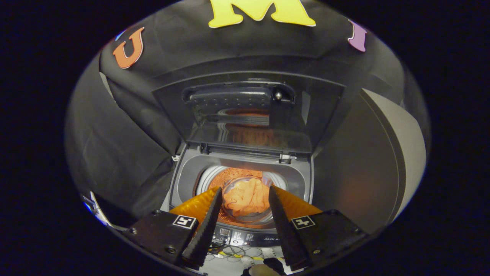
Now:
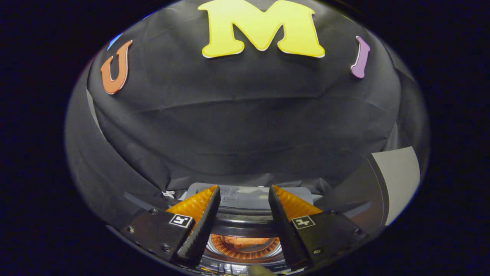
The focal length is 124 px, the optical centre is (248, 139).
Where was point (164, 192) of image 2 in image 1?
[173, 157]
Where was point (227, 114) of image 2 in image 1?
[232, 69]
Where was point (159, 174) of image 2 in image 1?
[170, 137]
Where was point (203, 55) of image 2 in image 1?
[210, 26]
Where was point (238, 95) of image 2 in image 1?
[241, 54]
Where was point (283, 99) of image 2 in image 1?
[283, 57]
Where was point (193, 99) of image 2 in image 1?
[202, 59]
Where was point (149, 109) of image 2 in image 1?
[163, 73]
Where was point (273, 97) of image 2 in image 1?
[273, 55]
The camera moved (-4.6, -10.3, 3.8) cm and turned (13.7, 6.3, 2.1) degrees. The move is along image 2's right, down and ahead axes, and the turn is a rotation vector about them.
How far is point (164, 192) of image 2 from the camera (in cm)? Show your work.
Match in image 1: (173, 157)
Lens distortion: too large to triangulate
Estimated depth ≈ 82.6 cm
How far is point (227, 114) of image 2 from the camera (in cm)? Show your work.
Match in image 1: (232, 69)
Lens distortion: too large to triangulate
Estimated depth ≈ 42.7 cm
